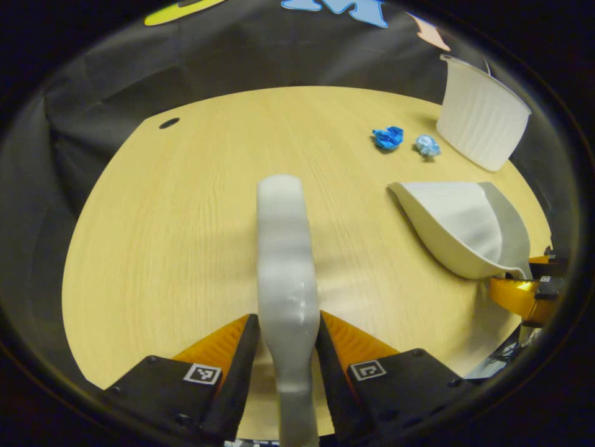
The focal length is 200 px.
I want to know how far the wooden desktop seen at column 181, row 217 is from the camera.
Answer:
0.200 m
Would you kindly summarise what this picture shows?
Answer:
The picture shows a wide-angle view of a gripper holding a pale object above a wooden table, with a dustpan, crumpled blue scraps and a white container nearby.
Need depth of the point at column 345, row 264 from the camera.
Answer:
0.179 m
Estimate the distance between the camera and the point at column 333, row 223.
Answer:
0.203 m
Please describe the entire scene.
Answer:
A gripper with black and orange fingers holds a pale, elongated object upright over a light wooden table. On the right side of the table are a light-coloured dustpan, two crumpled blue pieces and a white bucket-like container, with another orange and black gripper partly visible at the edge. Dark fabric surrounds the table, and colourful letter-like shapes appear at the top.
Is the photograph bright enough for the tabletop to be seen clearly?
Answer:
Yes, the tabletop is well lit and clearly visible.
